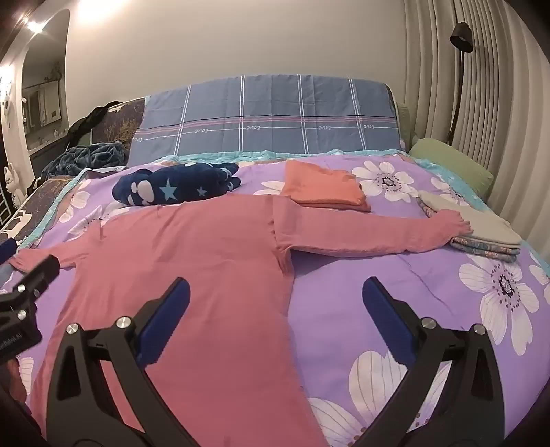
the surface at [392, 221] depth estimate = 36 centimetres
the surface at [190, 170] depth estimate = 48 centimetres
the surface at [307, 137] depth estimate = 98 centimetres
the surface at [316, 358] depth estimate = 19 centimetres
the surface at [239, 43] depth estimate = 94 centimetres
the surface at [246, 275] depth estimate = 29 centimetres
